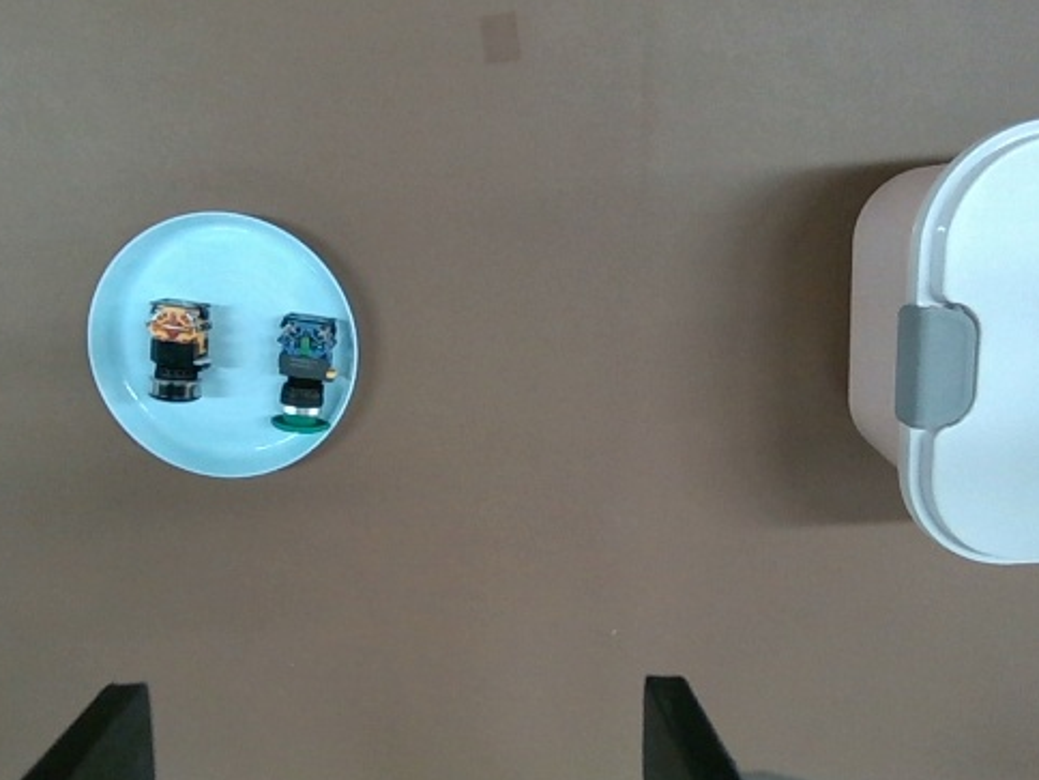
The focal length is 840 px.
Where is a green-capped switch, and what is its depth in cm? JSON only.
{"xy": [308, 370], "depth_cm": 55.6}
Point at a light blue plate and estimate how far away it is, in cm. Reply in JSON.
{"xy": [224, 450], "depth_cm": 59.8}
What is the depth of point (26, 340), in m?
0.59
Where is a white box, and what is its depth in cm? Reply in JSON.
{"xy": [1027, 351], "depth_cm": 40.8}
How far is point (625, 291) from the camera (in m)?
0.57
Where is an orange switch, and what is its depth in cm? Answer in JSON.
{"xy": [174, 351], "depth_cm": 55.3}
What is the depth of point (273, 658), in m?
0.64
